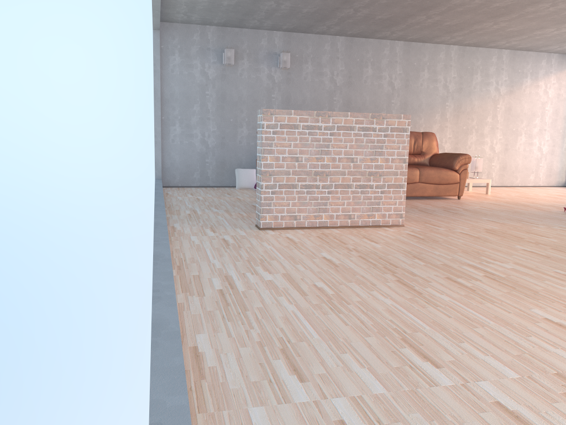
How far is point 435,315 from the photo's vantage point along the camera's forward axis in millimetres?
2342

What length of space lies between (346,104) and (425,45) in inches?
68.5

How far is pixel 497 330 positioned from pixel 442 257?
1380 millimetres

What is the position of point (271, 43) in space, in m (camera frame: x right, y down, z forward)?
(-0.18, -2.67, 7.74)

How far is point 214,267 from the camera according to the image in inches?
122

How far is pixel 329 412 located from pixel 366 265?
5.91 ft

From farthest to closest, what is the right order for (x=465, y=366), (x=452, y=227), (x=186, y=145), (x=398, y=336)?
(x=186, y=145) → (x=452, y=227) → (x=398, y=336) → (x=465, y=366)

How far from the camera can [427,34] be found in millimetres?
7701

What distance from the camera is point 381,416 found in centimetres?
147

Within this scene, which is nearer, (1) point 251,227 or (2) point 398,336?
(2) point 398,336

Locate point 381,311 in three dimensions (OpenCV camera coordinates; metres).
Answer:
(0.48, 0.48, 2.37)

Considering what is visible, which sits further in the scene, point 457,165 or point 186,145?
point 186,145

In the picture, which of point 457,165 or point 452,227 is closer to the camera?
point 452,227

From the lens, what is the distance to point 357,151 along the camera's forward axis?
448 cm

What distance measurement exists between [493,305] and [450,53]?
7.08 meters

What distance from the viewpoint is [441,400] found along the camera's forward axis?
61.8 inches

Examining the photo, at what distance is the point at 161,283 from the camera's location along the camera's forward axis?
227cm

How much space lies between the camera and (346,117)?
14.4 feet

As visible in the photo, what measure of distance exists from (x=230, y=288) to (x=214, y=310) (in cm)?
35

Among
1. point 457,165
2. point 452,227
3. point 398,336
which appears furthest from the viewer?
point 457,165

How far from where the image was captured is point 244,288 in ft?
8.78

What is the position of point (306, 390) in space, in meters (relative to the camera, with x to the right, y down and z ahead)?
(0.08, 0.59, 1.61)

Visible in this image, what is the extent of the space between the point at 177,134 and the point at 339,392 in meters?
6.51
